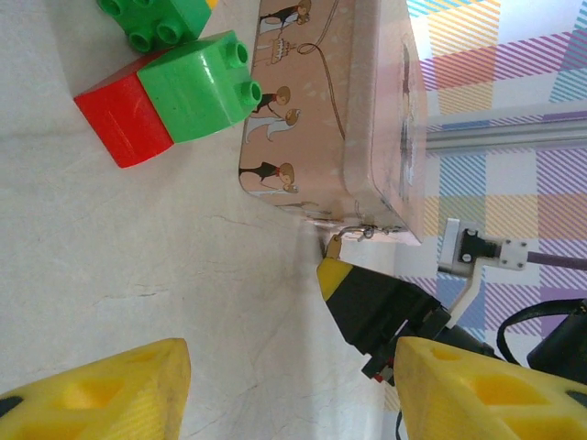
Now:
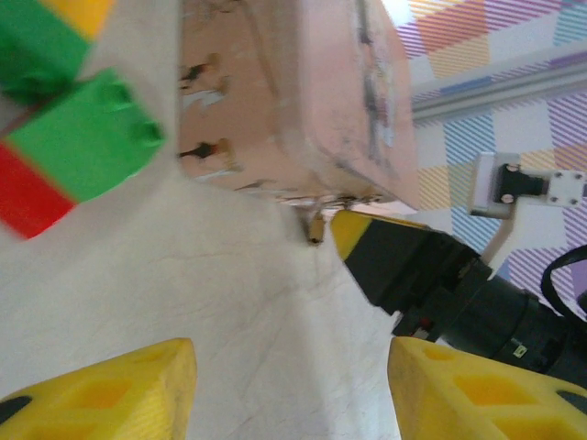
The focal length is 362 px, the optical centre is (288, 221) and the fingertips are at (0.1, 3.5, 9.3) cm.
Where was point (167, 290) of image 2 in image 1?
[212, 246]
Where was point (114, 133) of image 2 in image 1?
[227, 86]
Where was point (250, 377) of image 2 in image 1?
[262, 346]
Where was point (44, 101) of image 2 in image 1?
[164, 51]
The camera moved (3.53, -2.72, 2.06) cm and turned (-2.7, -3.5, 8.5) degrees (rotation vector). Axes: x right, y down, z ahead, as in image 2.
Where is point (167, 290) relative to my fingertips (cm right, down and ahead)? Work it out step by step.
Same point in image 1: (212, 246)
Lens distortion: small
Without the rotation = (212, 246) rotated by (2.7, 3.5, -8.5) degrees = (238, 238)
Parallax in x = 238 - 167 = 71 px
Pixels from centre = 238 - 288 = -50 px
Depth = (focal length × move right - pixels from centre × move ahead) / parallax = (362 × 3.53 - (-50) × 2.06) / 71 = (1277.86 - (-103)) / 71 = 1380.86 / 71 = 19.4 cm
Right of the camera = (x - centre x) × depth / focal length = (167 - 288) × 19.4 / 362 = -6.5 cm
Down from the camera = (y - centre y) × depth / focal length = (290 - 221) × 19.4 / 362 = 3.7 cm
Offset = (right, down, depth) - fingertips = (-6.5, 3.7, 19.4) - (0.1, 3.5, 9.3) = (-6.6, 0.2, 10.1) cm
Would the fingertips close on that exact spot? no
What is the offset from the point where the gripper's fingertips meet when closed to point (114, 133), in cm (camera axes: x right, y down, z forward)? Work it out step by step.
Same point in image 1: (227, 86)
Lens distortion: small
Without the rotation = (227, 86) rotated by (2.7, 3.5, -8.5) degrees = (228, 77)
Parallax in x = 228 - 114 = 114 px
Pixels from centre = 228 - 288 = -60 px
Depth = (focal length × move right - pixels from centre × move ahead) / parallax = (362 × 3.53 - (-60) × 2.06) / 114 = (1277.86 - (-123.6)) / 114 = 1401.46 / 114 = 12.3 cm
Right of the camera = (x - centre x) × depth / focal length = (114 - 288) × 12.3 / 362 = -5.9 cm
Down from the camera = (y - centre y) × depth / focal length = (133 - 221) × 12.3 / 362 = -3.0 cm
Offset = (right, down, depth) - fingertips = (-5.9, -3.0, 12.3) - (0.1, 3.5, 9.3) = (-6.0, -6.5, 3.0) cm
Would the fingertips close on that exact spot? no
